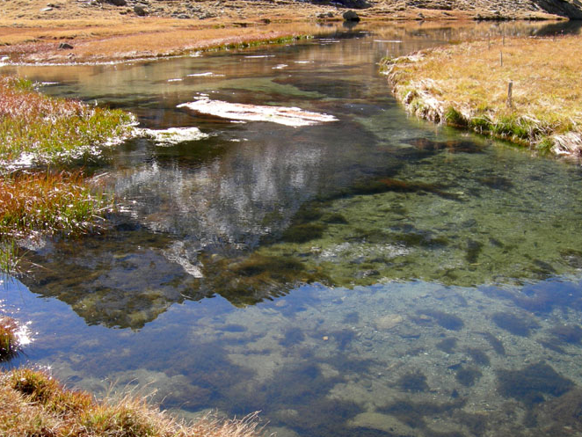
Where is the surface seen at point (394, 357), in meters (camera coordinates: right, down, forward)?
(1.42, 1.91, 7.19)

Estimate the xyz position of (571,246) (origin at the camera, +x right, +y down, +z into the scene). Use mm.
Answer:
(5752, 576, 10790)

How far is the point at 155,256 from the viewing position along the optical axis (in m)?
10.3

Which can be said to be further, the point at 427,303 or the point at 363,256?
the point at 363,256

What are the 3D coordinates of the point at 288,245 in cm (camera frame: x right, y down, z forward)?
(-5, 57, 1087)

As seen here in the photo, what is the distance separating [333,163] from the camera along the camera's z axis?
16.7 meters

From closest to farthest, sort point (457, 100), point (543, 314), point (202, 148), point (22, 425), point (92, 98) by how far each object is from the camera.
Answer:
point (22, 425) → point (543, 314) → point (202, 148) → point (457, 100) → point (92, 98)

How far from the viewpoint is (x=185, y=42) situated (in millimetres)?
57964

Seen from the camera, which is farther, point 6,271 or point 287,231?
point 287,231

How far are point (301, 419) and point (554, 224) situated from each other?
8.49 metres

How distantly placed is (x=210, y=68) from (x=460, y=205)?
3227cm

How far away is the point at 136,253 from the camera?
1038 cm

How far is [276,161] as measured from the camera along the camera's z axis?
17.0 metres

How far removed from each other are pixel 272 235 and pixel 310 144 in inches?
327

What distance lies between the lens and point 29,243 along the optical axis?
10.8m

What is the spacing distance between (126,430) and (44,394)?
1.27m

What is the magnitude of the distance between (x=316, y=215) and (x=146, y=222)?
401 centimetres

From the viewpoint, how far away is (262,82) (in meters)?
33.5

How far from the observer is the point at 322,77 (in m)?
35.4

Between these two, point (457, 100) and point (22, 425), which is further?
point (457, 100)

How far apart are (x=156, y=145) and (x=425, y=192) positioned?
10113mm

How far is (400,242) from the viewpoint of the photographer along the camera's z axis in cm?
1104

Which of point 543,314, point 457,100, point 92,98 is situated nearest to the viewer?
point 543,314
